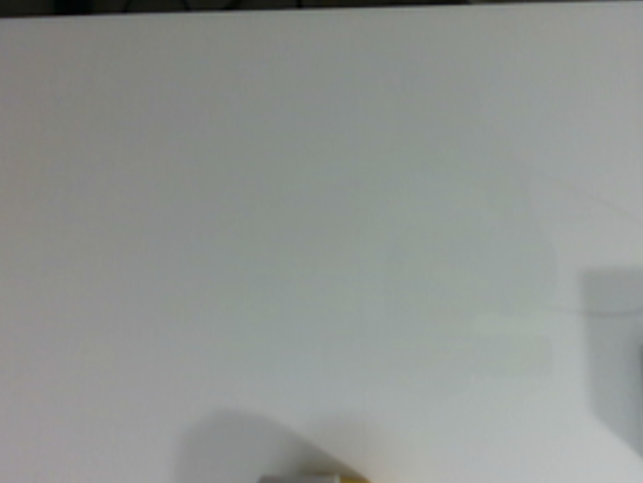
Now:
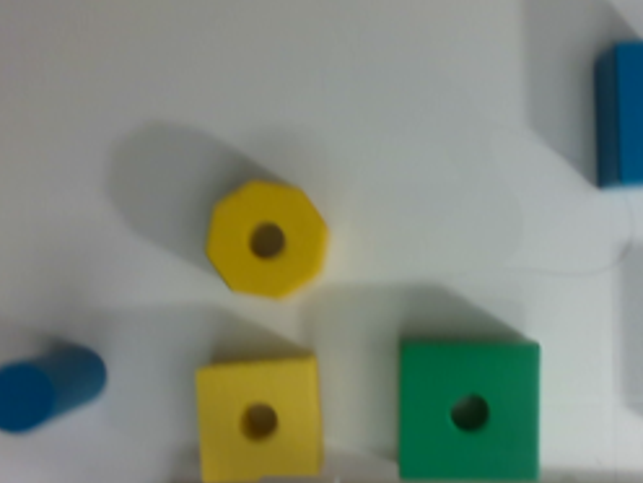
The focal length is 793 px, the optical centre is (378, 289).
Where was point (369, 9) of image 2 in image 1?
[431, 299]
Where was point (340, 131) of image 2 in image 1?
[403, 417]
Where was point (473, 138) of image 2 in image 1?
[536, 424]
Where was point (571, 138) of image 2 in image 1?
[636, 424]
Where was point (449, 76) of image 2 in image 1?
[511, 363]
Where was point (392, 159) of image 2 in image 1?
[455, 445]
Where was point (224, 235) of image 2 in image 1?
out of view
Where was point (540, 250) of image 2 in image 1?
out of view
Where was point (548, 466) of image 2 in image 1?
out of view
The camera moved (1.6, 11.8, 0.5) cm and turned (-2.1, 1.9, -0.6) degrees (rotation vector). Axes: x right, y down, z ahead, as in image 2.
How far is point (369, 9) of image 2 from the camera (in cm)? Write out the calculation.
Match in image 1: (431, 299)
Lens distortion: small
Without the rotation = (431, 299) rotated by (2.1, -1.9, 0.6) degrees = (405, 270)
Disparity in y = 270 - 9 = 261 px
Pixels from centre = 270 - 289 = -19 px
Depth = (focal length * move down - pixels from centre * move ahead) / disparity = (793 * 11.8 - (-19) * 0.5) / 261 = (9357.4 - (-9.5)) / 261 = 9366.9 / 261 = 35.9 cm
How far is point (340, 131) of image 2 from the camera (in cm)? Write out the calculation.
Match in image 1: (403, 417)
Lens distortion: small
Without the rotation = (403, 417) rotated by (2.1, -1.9, 0.6) degrees = (375, 387)
Disparity in y = 387 - 131 = 256 px
Pixels from centre = 387 - 289 = 98 px
Depth = (focal length * move down - pixels from centre * move ahead) / disparity = (793 * 11.8 - 98 * 0.5) / 256 = (9357.4 - 49) / 256 = 9308.4 / 256 = 36.4 cm
